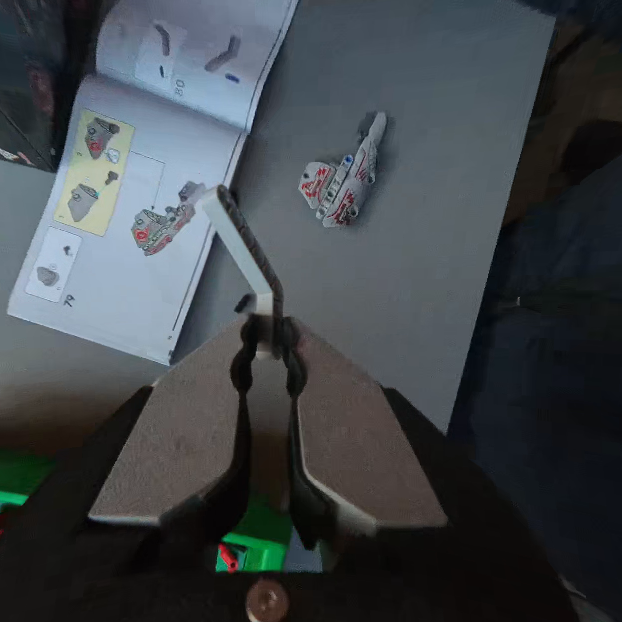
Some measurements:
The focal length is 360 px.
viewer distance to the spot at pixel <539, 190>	127.6cm.
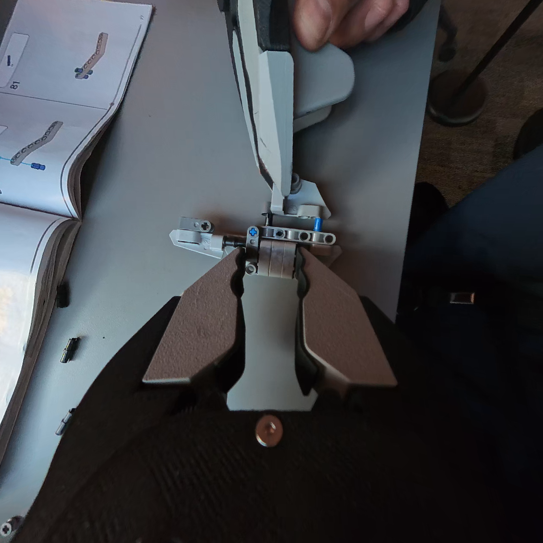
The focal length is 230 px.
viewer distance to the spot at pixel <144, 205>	17.0cm.
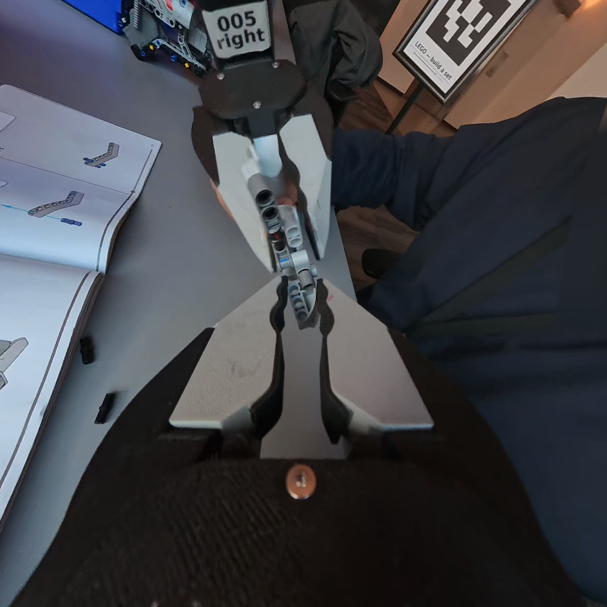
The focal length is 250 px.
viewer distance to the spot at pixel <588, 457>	16.3cm.
